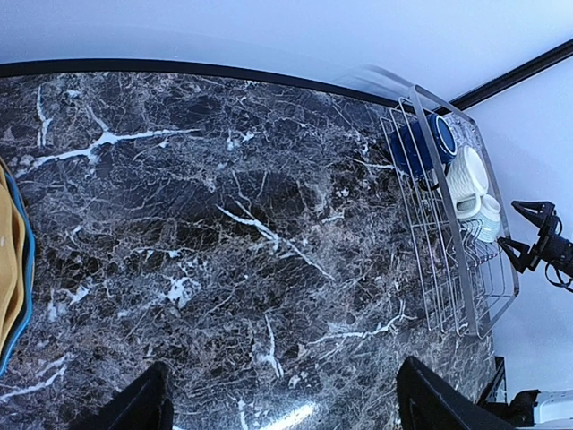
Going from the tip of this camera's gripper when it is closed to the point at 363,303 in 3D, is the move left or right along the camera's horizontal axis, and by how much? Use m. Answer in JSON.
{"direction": "right", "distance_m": 0.111}

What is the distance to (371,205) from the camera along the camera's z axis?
0.450 m

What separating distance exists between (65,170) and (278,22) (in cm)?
28.9

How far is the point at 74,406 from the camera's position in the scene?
0.183m

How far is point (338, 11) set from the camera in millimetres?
323

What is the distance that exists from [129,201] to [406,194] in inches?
17.63

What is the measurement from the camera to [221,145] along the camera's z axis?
33.2 centimetres

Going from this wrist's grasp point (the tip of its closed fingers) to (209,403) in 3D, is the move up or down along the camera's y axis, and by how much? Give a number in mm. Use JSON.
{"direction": "down", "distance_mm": 123}

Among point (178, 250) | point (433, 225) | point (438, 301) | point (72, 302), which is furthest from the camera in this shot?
point (433, 225)

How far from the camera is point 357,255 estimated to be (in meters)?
0.405

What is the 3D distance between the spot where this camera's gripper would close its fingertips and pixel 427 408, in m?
0.046

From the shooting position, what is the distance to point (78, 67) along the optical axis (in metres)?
0.259

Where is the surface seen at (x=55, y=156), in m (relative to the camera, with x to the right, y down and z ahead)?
(-0.206, -0.055, 0.229)

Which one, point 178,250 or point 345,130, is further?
point 345,130

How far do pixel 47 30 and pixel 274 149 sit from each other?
301 millimetres

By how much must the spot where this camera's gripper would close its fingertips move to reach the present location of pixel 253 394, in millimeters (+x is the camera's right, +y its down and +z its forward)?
(-28, 127, 183)

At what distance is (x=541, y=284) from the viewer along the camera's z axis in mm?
577

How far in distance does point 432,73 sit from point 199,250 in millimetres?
566

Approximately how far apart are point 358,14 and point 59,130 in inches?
14.83

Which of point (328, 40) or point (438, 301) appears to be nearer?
point (328, 40)

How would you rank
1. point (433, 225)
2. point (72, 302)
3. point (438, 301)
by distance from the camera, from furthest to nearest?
point (433, 225) → point (438, 301) → point (72, 302)

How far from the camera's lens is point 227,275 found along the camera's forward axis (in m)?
0.298

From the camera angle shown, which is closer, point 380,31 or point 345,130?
point 380,31

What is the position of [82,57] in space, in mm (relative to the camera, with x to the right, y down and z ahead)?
(-224, -180, 269)

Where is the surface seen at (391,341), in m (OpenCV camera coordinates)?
(0.164, 0.183, 0.403)

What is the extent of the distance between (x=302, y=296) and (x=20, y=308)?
0.278 meters

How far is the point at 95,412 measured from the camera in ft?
0.628
